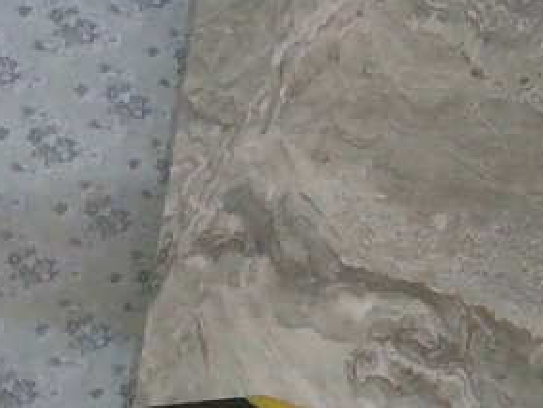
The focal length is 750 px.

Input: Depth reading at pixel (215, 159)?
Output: 25.1 in
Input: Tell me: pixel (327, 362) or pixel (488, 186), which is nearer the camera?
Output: Pixel (488, 186)
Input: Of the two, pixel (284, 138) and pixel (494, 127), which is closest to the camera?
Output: Pixel (494, 127)
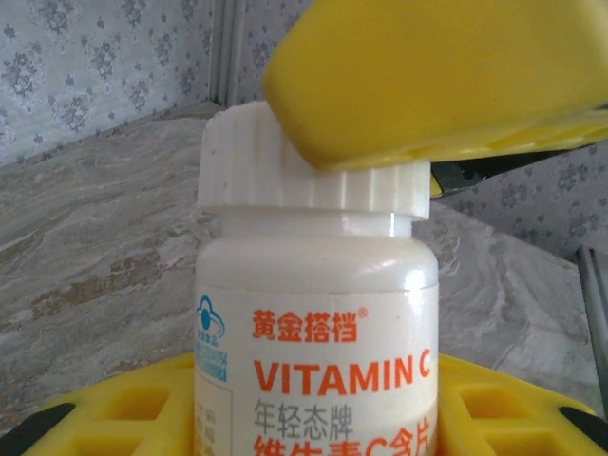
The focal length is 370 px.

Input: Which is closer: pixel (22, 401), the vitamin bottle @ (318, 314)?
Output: The vitamin bottle @ (318, 314)
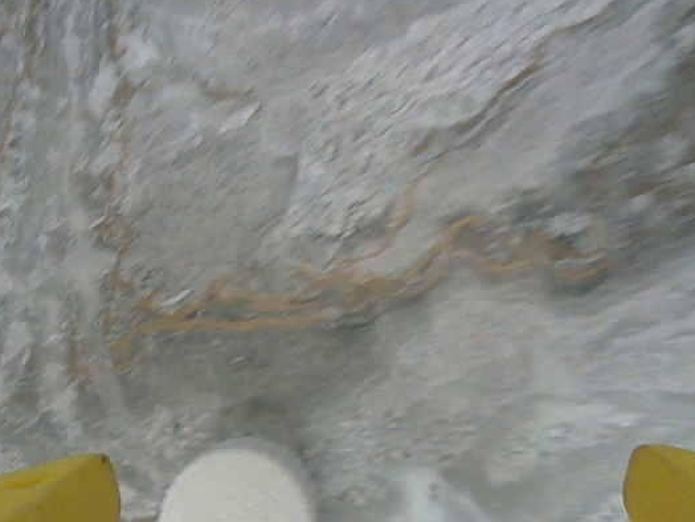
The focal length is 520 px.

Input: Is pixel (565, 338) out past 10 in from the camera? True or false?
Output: False
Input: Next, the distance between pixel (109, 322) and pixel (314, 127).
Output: 3.4 in
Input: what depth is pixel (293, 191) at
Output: 6.3 in
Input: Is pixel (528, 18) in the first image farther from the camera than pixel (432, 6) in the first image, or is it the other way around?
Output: Pixel (432, 6) in the first image
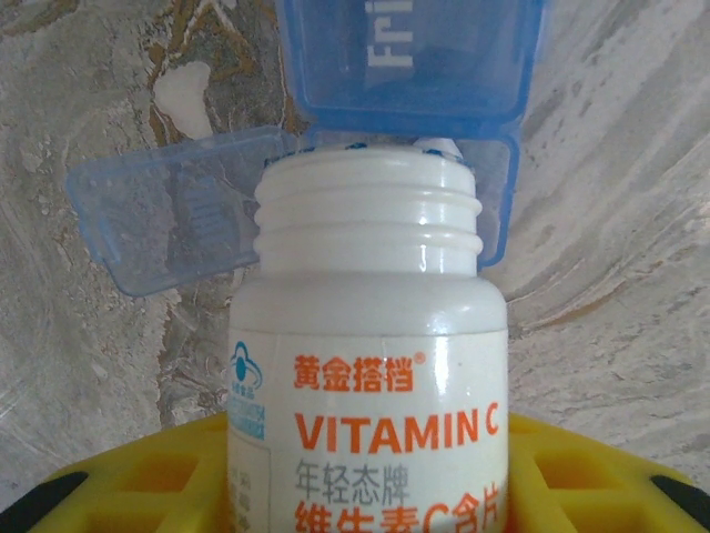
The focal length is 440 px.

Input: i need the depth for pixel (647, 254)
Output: 3.7 in
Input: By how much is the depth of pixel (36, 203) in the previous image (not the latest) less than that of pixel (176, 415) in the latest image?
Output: 2.6 in
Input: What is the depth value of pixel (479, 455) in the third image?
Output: 5.7 in
